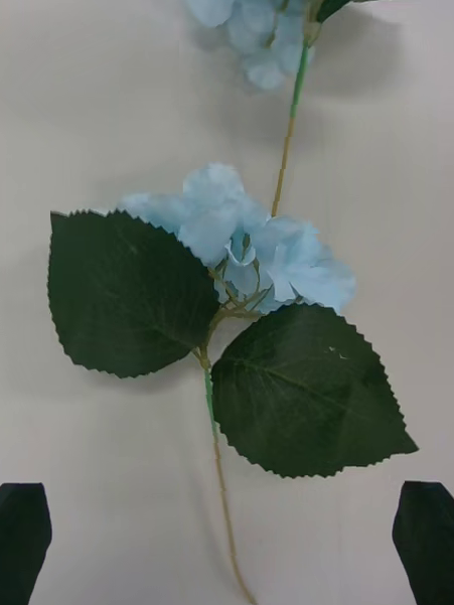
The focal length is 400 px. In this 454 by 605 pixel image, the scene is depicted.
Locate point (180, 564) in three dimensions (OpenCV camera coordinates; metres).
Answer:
(-0.033, 0.187, 0.280)

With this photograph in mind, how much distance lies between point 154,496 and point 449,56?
435 millimetres

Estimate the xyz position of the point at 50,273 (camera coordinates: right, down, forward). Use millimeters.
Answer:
(-93, -15, 206)

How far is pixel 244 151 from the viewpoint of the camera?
0.28 meters

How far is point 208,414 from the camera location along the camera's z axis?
0.929ft

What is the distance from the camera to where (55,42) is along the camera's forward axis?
242mm

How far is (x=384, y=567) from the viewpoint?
0.34m

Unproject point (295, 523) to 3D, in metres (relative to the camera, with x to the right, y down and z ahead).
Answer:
(0.054, 0.174, 0.309)

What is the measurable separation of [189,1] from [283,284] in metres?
0.21

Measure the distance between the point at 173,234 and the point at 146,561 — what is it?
0.23 metres

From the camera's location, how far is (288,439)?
195 millimetres

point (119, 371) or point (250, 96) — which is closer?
point (119, 371)

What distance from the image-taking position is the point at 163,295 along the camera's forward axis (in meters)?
0.20

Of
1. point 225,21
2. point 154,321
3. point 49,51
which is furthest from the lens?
point 225,21

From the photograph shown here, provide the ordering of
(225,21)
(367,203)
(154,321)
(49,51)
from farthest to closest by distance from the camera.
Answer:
(367,203) > (225,21) > (49,51) > (154,321)

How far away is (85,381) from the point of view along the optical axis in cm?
25.5

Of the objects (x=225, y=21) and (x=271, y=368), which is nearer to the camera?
(x=271, y=368)

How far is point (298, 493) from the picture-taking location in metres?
0.31

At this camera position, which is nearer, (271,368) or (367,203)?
(271,368)

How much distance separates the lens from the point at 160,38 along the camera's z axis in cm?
26.3

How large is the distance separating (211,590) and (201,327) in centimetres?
21.2

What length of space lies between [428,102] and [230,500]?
367 mm

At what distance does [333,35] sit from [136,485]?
0.37 m
